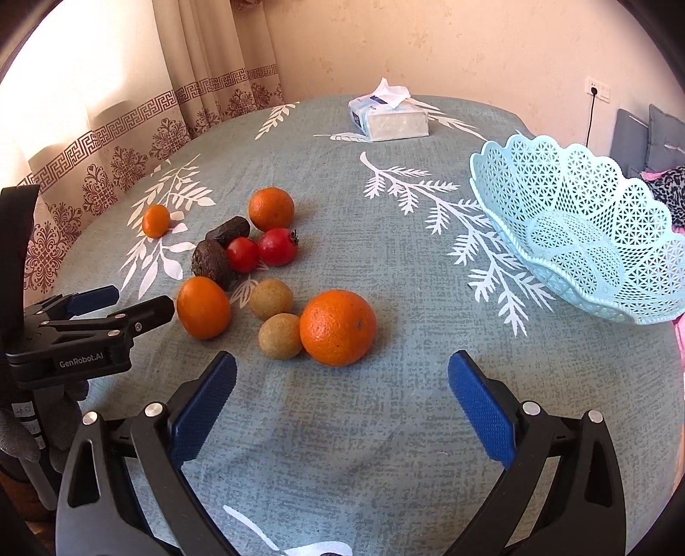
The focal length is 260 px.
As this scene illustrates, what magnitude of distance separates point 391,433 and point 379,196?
0.199 meters

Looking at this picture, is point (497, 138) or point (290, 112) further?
point (290, 112)

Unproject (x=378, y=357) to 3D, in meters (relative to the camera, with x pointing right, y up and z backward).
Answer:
(0.021, -0.041, -0.135)

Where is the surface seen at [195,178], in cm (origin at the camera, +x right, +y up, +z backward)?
(-22.8, 16.3, -35.2)

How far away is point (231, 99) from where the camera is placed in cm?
68.6

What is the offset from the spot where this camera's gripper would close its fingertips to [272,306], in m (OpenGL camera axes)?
(-0.040, 0.021, -0.020)

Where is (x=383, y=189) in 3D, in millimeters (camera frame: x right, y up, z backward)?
(43, 88, -242)

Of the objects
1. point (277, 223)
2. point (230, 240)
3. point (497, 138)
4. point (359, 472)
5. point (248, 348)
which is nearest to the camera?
point (359, 472)

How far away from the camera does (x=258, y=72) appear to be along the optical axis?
838 millimetres

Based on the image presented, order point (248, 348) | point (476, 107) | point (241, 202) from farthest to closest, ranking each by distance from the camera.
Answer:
point (476, 107), point (241, 202), point (248, 348)

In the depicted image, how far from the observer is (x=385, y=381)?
125 millimetres

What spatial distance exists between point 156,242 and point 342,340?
270 mm

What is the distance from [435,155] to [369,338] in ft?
0.861

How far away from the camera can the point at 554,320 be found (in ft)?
0.415

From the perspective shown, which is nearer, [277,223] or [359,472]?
[359,472]

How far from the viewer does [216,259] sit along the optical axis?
0.553ft

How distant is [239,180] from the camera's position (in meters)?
0.314

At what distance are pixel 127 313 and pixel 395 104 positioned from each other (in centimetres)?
37.6

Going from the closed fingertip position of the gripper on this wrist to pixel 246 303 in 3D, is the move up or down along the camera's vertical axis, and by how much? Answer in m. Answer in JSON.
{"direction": "up", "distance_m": 0.021}

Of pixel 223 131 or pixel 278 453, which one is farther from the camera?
pixel 223 131

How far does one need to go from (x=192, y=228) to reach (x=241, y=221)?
105 millimetres

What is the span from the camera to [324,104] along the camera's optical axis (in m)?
0.462

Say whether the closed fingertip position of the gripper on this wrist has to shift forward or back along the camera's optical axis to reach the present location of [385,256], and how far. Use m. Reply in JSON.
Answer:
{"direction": "forward", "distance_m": 0.055}

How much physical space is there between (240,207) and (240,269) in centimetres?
11.6

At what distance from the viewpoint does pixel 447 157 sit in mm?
278

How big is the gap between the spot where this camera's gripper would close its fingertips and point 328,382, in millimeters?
17

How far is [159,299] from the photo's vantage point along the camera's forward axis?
0.479ft
